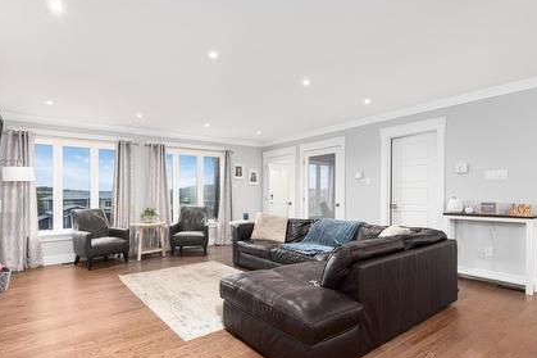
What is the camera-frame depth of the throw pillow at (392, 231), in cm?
314.8
